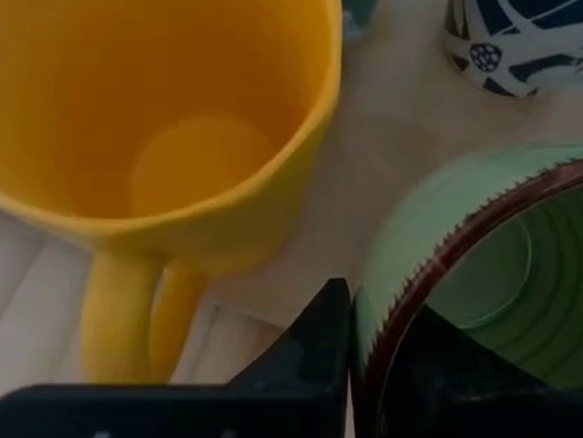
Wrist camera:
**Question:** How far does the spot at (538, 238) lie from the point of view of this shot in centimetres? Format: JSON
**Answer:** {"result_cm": 13.0}

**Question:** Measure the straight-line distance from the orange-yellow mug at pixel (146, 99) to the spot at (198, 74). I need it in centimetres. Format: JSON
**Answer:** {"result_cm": 2.2}

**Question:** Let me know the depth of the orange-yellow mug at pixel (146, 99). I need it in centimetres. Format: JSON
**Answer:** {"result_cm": 17.0}

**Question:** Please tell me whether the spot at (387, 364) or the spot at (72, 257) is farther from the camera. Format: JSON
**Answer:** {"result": "spot at (72, 257)"}

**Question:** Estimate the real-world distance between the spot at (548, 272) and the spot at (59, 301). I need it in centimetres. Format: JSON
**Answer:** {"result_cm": 21.1}

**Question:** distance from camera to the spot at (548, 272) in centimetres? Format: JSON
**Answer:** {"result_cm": 12.9}

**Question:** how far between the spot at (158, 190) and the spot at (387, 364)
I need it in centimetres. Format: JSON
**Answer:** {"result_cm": 13.5}

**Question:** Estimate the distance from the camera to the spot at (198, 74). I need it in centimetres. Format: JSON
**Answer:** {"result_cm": 16.7}

